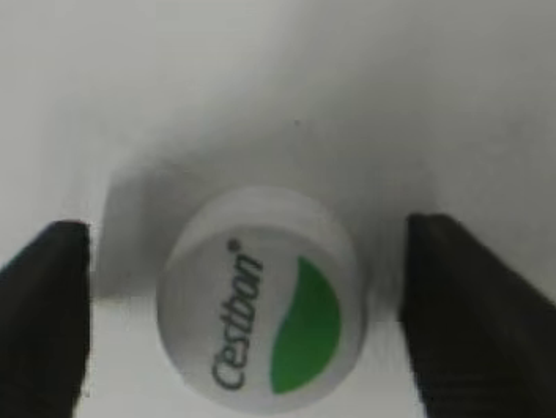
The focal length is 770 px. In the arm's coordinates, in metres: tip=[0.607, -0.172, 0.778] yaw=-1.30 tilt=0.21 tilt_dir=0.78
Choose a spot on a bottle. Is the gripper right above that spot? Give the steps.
Bottle: pixel (262, 286)
Going straight down, the gripper lands at: (252, 278)
Error right in the image: about 0.002 m
Error up in the image: about 0.004 m
Image right, in the arm's axes = (cos(yaw), sin(yaw)) = (cos(-1.30), sin(-1.30)) = (0.267, -0.964)
Image up, in the arm's axes = (-sin(yaw), cos(yaw)) = (0.964, 0.267)
Move = error right * image right + error up * image up = 0.002 * (0.267, -0.964) + 0.004 * (0.964, 0.267) = (0.004, -0.001) m
Target = tip + move = (0.607, -0.172) + (0.004, -0.001) = (0.611, -0.173) m
Length of the move = sqrt(0.004^2 + (-0.001)^2) = 0.004 m
Lined up (within 0.02 m)? 0.004 < 0.02, so yes
